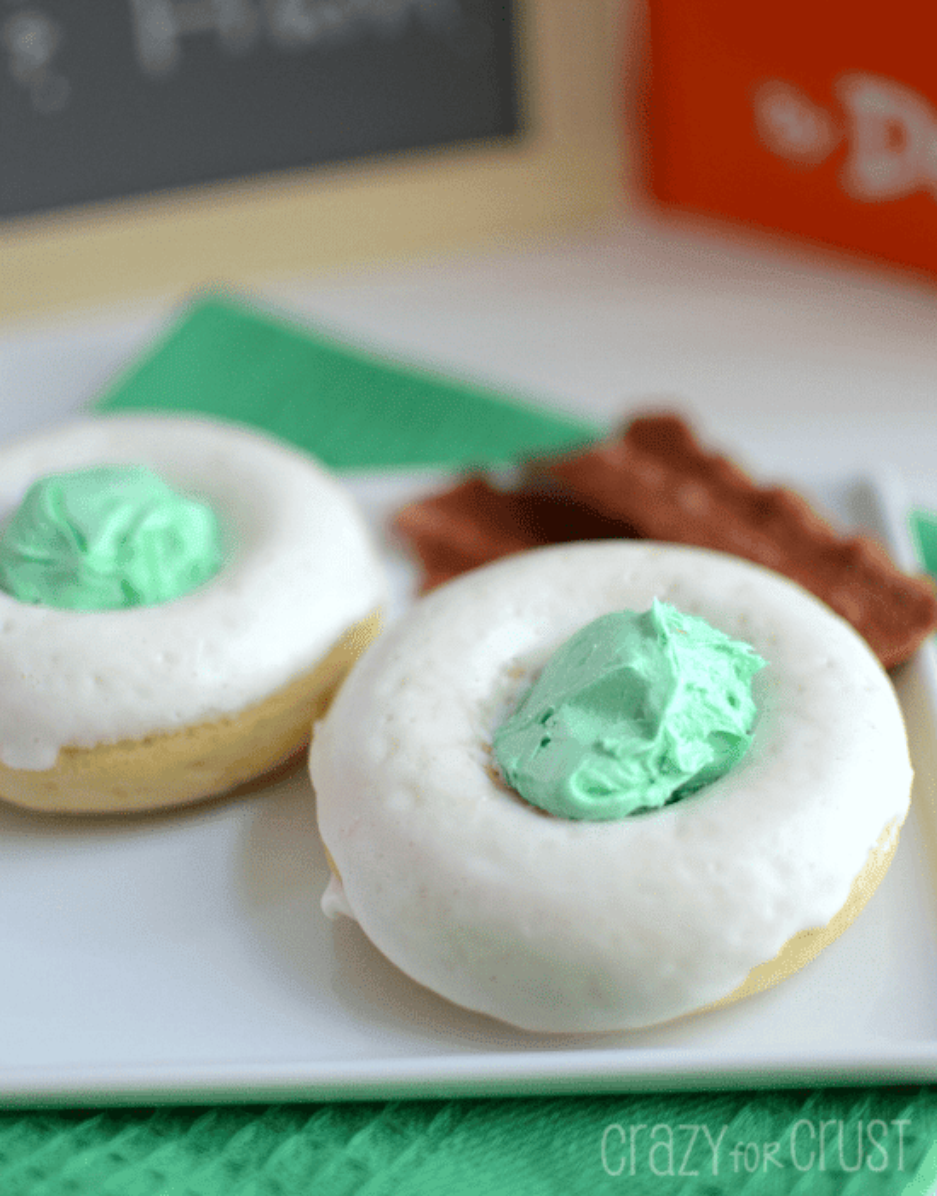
> How far is the green frosting dollop at x=629, y=716 from where the picture was taken in cm?
28.4
> Find the depth of the baked cake donut at x=617, y=873. I need it in cm.
26.9
> Tell me the distance from the viewpoint to pixel x=695, y=718. I need it in cm.
28.4
> Could you check if pixel x=414, y=980 is closer to the camera than 18 cm?
No
> Depth estimate for pixel x=753, y=668, please. I need it in cm.
29.7
> Tell me how far into the scene pixel x=799, y=924 sits, measured from the camera. I need it in cm.
27.1
